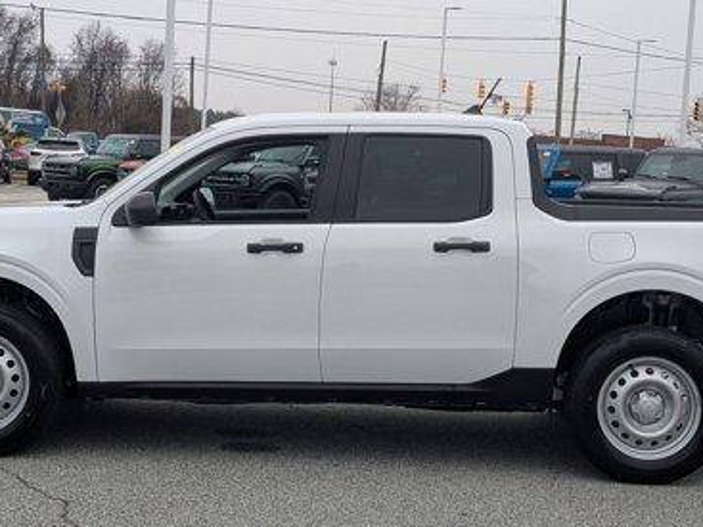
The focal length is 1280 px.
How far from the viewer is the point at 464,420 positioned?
8159 mm

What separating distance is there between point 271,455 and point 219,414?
42.6 inches

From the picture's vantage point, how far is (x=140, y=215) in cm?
645

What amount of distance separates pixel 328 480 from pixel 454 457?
0.92 m

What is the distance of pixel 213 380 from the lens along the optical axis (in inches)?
259

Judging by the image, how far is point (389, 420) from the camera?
8.03 m

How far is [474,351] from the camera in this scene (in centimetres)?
653

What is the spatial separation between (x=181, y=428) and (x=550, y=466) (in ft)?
7.21

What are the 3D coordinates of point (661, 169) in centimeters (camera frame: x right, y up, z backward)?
(517, 157, -2128)

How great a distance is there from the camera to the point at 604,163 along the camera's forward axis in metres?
24.1

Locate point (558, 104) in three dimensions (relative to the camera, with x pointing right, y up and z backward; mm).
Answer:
(8599, 6610, -53006)

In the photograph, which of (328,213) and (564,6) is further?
(564,6)

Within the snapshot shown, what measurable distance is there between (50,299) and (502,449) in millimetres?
2691

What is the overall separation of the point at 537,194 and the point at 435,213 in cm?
54

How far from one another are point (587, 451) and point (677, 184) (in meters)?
13.9

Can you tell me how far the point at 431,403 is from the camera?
6618 millimetres

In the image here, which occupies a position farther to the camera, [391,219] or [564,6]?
[564,6]

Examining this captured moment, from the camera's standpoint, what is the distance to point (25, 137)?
226 ft

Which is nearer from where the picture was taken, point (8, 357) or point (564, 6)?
point (8, 357)

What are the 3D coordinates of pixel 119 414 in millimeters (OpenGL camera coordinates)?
(-1437, -938, -7927)

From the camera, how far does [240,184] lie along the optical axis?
6735 mm
